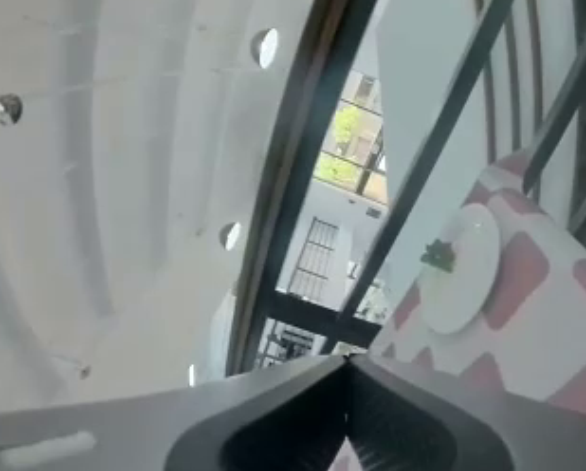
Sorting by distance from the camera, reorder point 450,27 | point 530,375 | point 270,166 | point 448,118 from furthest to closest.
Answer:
1. point 450,27
2. point 270,166
3. point 448,118
4. point 530,375

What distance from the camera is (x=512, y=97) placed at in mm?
1416

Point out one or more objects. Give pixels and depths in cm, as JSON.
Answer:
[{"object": "tilted white plate", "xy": [461, 266], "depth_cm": 31.5}]

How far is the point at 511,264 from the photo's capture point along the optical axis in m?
0.22

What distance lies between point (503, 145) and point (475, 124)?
0.874 feet

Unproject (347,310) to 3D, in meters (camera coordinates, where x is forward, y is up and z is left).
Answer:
(0.655, -0.177, -0.125)

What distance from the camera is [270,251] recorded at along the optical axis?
1.894ft

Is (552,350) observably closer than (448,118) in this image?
Yes

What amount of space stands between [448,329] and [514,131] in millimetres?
1961

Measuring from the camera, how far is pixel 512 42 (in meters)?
1.26

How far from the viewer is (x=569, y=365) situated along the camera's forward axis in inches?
5.02

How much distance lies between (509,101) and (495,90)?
0.409 feet

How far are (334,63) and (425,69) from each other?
62.77 inches

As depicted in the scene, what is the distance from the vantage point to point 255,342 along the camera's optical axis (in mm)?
761

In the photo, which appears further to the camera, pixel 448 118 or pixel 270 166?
pixel 270 166

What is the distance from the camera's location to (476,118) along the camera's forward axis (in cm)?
156.4

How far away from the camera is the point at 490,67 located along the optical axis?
4.532 ft

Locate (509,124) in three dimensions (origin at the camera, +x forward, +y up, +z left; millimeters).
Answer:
(1506, 755, -1430)
